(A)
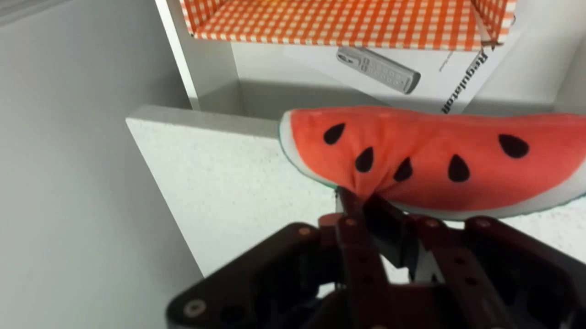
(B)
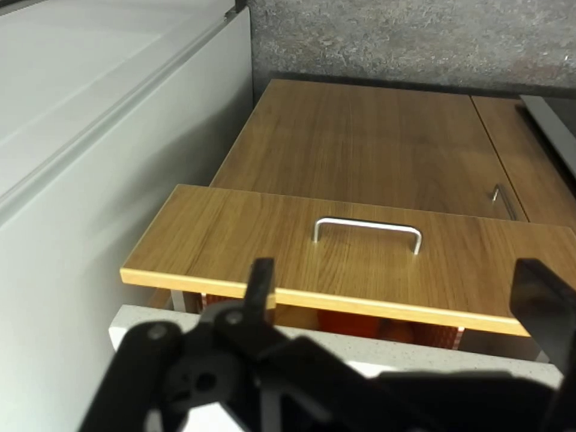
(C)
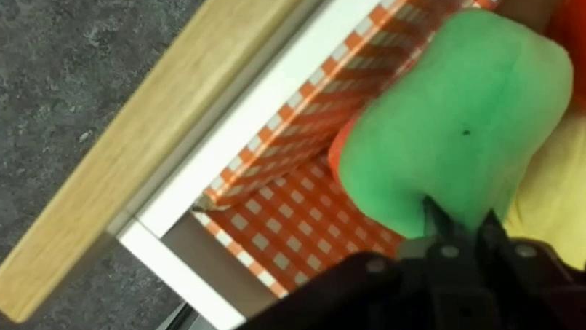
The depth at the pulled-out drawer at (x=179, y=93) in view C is 14.9cm.
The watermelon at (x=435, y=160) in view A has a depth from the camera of 14.2cm.
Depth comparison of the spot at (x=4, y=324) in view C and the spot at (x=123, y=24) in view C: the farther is the spot at (x=4, y=324) in view C.
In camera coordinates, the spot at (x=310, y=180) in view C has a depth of 23.7cm.
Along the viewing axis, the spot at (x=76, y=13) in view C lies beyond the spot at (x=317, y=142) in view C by 93.7cm.
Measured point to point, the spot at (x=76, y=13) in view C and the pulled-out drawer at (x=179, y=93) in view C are 113.1cm apart.
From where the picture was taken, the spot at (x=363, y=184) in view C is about 16.1cm away.
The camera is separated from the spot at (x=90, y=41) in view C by 117.4cm.
